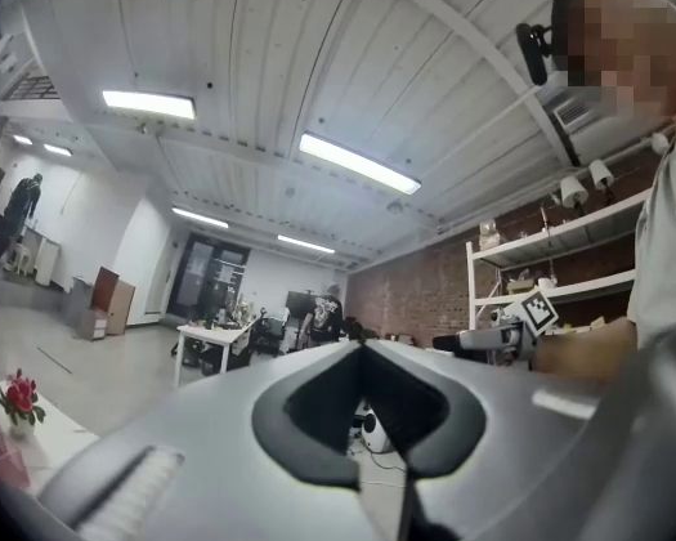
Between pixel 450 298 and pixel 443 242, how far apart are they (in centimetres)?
87.6

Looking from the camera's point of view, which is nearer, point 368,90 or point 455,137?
point 368,90

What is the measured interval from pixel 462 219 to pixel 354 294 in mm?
3609

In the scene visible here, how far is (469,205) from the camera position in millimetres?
2329

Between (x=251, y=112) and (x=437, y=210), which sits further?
(x=437, y=210)

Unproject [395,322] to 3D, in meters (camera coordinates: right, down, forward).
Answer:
(1.051, 0.979, 3.456)

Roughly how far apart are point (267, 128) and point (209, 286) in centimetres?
420.8

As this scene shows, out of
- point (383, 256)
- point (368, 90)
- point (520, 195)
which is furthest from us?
point (383, 256)

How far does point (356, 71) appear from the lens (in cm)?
102.2

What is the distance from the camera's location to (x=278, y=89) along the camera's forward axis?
124.0cm

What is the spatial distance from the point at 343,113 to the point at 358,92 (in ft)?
0.874

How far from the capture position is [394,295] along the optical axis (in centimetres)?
368.4

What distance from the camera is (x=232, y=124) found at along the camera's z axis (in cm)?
164.7

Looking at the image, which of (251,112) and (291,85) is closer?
(291,85)

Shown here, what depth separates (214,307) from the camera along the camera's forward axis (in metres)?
2.655

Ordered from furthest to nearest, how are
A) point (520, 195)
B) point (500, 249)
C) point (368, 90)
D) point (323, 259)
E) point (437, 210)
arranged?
point (323, 259), point (437, 210), point (520, 195), point (500, 249), point (368, 90)

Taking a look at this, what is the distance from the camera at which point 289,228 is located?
4.134 metres

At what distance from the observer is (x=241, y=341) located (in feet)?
9.628

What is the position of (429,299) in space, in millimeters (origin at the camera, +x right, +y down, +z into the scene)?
(1398, 472, 2807)

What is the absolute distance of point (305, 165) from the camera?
2.188 meters

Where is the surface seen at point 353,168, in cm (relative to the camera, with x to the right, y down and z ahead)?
(13.1, -93.4, 161.5)

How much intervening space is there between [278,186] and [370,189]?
4.548ft

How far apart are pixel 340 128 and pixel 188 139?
6.048 feet
